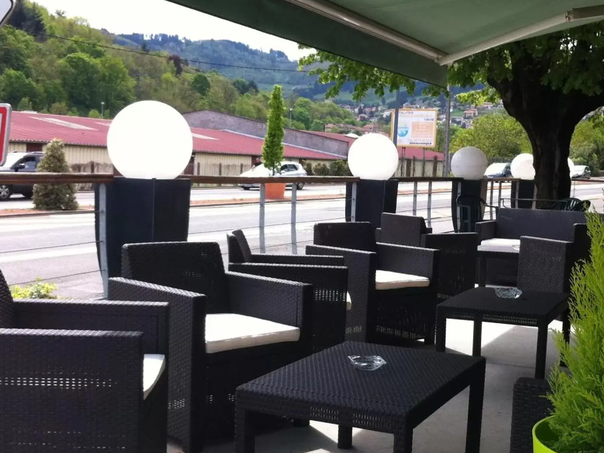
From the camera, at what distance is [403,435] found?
239 centimetres

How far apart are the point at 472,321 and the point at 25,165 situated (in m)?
30.0

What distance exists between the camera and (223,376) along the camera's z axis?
332cm

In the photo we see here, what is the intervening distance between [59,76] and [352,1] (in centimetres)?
6889

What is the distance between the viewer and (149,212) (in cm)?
451

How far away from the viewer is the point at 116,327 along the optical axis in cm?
297

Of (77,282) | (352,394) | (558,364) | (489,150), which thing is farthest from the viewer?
(489,150)

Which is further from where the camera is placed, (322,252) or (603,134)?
(603,134)

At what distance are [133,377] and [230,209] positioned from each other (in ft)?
89.5

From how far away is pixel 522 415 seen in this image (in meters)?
1.99

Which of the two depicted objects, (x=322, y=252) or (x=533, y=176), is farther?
(x=533, y=176)

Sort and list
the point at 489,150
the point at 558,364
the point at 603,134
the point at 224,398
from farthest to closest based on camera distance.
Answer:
the point at 489,150 > the point at 603,134 > the point at 224,398 > the point at 558,364

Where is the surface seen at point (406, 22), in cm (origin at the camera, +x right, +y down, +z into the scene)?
(61, -118, 483)

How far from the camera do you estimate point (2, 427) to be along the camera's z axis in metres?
2.49

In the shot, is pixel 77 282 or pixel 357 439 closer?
pixel 357 439

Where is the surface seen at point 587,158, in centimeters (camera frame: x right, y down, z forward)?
(2585, -617, 7397)

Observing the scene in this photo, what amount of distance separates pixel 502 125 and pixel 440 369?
71.3 m

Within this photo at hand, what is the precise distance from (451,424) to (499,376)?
971 millimetres

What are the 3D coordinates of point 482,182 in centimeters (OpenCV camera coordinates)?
(218, -53, 993)

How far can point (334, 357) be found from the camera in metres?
3.05

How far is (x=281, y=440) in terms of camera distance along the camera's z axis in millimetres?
3444

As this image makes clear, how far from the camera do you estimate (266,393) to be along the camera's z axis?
8.44ft

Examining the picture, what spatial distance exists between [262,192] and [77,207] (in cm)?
2191
